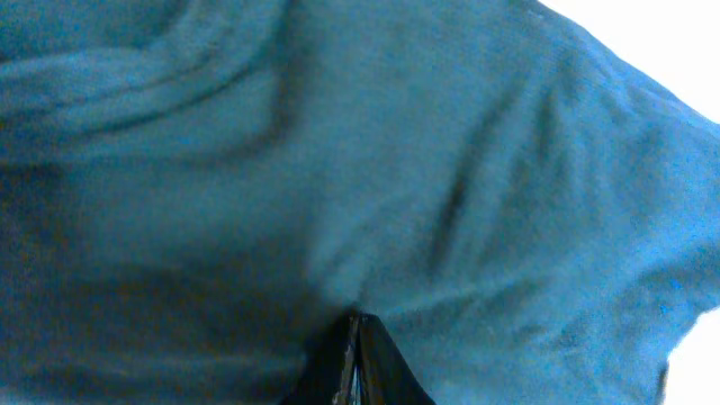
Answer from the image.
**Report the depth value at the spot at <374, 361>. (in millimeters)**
about 66 millimeters

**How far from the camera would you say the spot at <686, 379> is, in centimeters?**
about 14.0 centimeters

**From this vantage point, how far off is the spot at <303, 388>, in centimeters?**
about 5.8 centimeters

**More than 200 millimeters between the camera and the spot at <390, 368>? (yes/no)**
no

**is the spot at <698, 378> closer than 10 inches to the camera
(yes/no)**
yes

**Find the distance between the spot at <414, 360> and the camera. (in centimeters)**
about 11.0 centimeters

